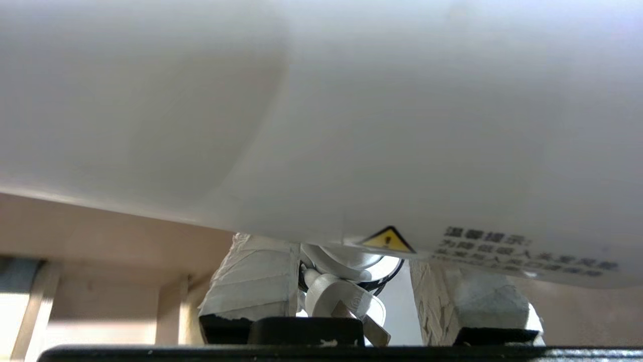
So how far away from us is the spot at <167, 321> in this picture? Reply in plain English.
Answer: Estimated at 66.5 cm.
The spot at <155, 334> is how far from the camera? Reply in plain English.
Answer: It's 68.5 cm away.
How far away does the spot at <111, 316> sit from the point where this was shot? Reply in plain English.
Answer: It's 65.4 cm away.
If you measured straight from the spot at <155, 334> to the spot at <108, 320> with a ruler, what would you get? Reply in plain English.
Answer: That's roughly 9.7 cm.
How far is the spot at <133, 306> from me, looking through this camera? Reply in plain English.
Answer: Its depth is about 67.7 cm.
